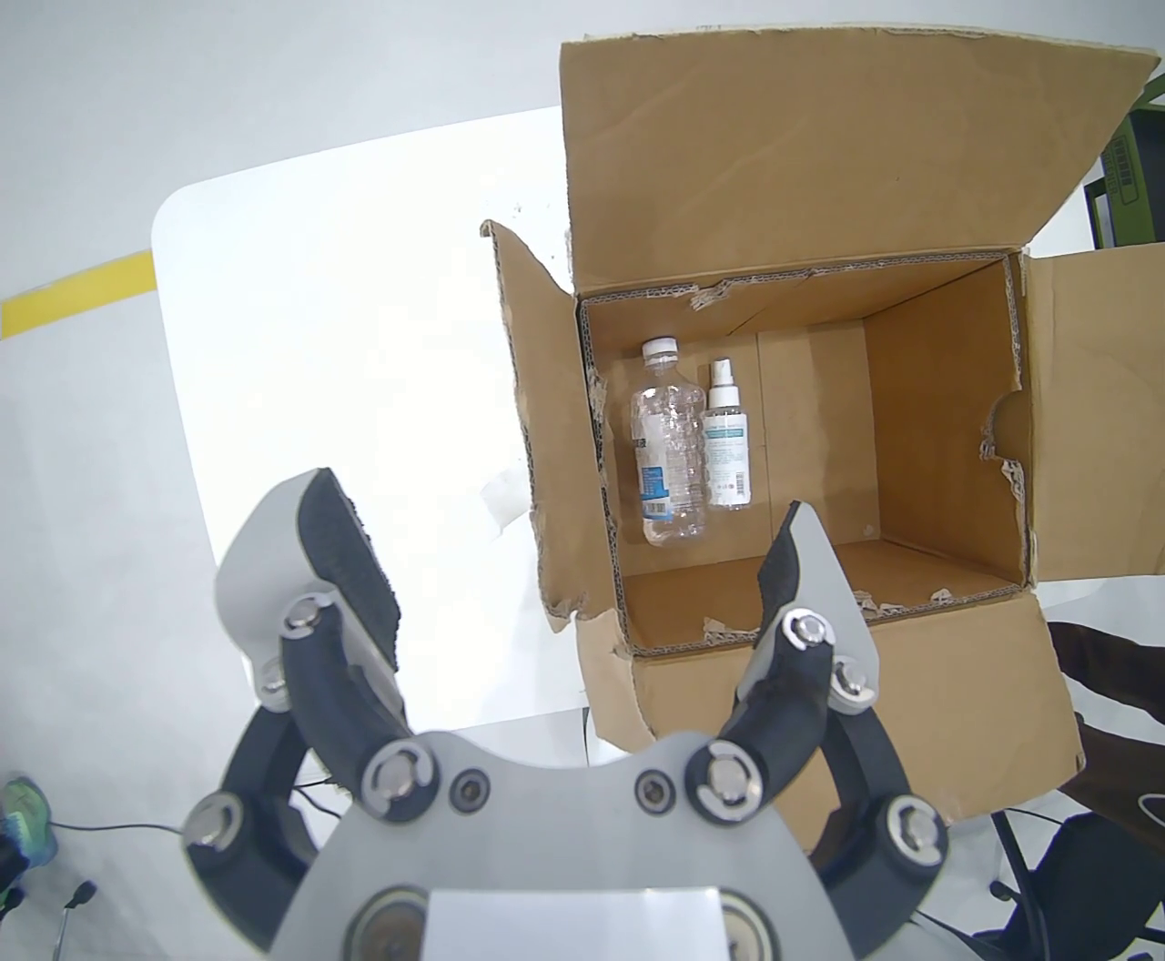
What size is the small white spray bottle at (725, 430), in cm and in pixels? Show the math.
True size ≈ 13.9 cm
Endpoints: (723, 359), (729, 509)
Size in pixels = √((729 − 723)² + (509 − 359)²) = 150 px
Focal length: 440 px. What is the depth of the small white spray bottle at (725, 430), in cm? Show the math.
Distance = focal length × true size / size in pixels = 440 × 13.9 / 150 = 40.8 cm
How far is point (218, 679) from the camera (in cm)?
54.0
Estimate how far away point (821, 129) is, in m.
0.187
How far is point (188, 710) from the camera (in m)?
0.547
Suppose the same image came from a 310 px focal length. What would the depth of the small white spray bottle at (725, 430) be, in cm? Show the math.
Distance = focal length × true size / size in pixels = 310 × 13.9 / 150 = 28.7 cm
